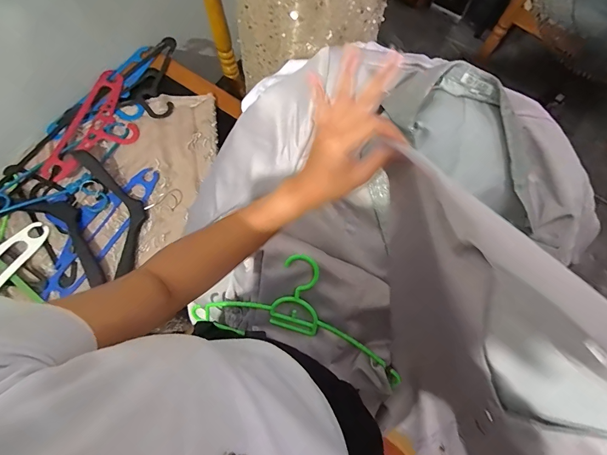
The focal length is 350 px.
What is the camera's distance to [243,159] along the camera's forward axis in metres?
0.601

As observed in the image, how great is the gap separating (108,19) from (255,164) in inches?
33.41

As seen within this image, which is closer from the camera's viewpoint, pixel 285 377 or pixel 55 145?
pixel 285 377

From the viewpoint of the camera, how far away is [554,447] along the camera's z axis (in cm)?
33.1

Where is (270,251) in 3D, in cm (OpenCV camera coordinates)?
(-5.2, 3.7, 54.4)

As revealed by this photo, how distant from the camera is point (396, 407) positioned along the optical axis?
0.648 m

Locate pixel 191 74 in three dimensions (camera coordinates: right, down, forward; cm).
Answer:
(-35.1, -47.4, 108.5)

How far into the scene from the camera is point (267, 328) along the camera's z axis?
59.9 centimetres

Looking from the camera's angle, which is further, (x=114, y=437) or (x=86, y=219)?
(x=86, y=219)

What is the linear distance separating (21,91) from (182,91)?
1.660ft

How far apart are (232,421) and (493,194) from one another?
494 millimetres

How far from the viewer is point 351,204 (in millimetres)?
551

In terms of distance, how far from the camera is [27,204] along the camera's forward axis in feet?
2.792

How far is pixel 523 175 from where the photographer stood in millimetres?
528

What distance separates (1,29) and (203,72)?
0.618 meters

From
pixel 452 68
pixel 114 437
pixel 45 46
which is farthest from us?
pixel 45 46

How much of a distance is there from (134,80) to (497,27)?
4.578 ft

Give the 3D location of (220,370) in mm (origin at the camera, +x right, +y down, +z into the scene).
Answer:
(-58, 99, 241)

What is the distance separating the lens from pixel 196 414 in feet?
0.667

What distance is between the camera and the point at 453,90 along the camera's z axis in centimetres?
53.0

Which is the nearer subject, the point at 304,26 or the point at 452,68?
the point at 452,68

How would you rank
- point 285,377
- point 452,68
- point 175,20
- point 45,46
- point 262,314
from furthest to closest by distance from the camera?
point 175,20
point 45,46
point 262,314
point 452,68
point 285,377

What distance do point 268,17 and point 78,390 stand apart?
71.8 cm
